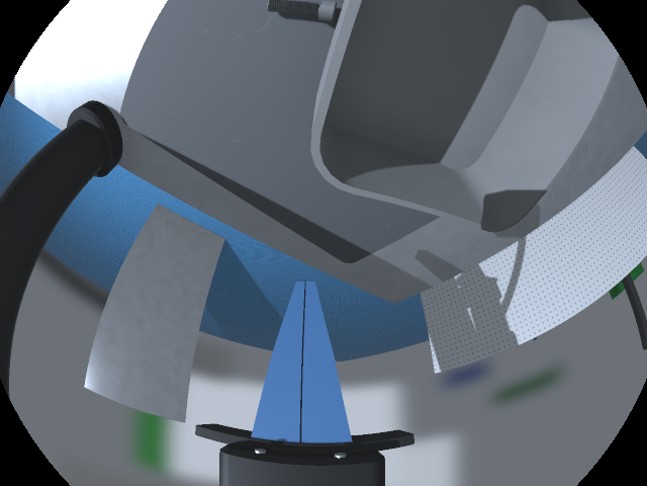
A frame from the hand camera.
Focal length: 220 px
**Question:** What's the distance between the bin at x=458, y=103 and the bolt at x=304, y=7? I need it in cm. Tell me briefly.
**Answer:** 13.3 cm

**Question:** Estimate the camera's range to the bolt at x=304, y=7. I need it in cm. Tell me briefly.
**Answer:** About 7.6 cm.

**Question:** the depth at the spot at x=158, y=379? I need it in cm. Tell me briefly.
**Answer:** Around 68.5 cm.

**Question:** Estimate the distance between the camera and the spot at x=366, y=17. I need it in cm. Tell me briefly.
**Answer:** Close to 8.5 cm.

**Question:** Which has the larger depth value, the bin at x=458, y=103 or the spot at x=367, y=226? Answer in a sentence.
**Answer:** The spot at x=367, y=226 is the farther one.

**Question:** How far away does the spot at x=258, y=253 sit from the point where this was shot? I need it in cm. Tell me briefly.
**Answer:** Roughly 151.7 cm.

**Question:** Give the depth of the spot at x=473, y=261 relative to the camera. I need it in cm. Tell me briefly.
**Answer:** Looks like 30.7 cm.

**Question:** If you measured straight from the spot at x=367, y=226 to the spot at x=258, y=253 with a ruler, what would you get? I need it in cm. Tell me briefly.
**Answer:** roughly 137.6 cm

